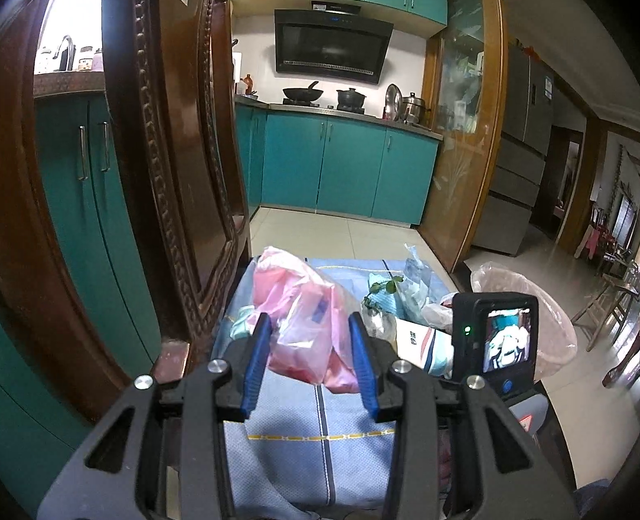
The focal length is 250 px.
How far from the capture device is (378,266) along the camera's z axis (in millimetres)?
508

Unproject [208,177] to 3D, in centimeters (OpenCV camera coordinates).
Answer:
(-12.8, -9.6, 25.9)

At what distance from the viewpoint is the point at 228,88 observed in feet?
0.991

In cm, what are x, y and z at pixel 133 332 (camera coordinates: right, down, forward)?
(-47.0, 18.5, 48.8)

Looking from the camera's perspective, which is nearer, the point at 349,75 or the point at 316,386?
the point at 316,386

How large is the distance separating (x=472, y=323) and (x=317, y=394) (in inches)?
7.44

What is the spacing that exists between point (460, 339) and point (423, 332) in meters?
0.143

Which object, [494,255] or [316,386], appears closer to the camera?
[316,386]

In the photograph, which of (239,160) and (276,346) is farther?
(239,160)

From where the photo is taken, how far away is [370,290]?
39.5cm

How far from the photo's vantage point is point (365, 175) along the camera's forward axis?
175.5 centimetres

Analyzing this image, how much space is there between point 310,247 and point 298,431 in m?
1.269

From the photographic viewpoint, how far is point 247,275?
1.385 feet

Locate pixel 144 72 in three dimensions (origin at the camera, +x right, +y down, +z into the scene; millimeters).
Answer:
(-119, -131, 104)

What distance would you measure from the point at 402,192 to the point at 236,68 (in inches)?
56.09

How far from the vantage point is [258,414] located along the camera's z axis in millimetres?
223

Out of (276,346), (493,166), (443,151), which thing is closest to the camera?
(276,346)

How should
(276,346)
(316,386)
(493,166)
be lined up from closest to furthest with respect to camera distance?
(276,346) → (316,386) → (493,166)

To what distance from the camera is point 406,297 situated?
0.332 meters

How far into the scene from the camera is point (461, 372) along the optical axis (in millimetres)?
144

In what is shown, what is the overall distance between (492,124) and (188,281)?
5.148ft

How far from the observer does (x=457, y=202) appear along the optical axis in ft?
4.618

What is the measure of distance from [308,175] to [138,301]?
149.2cm
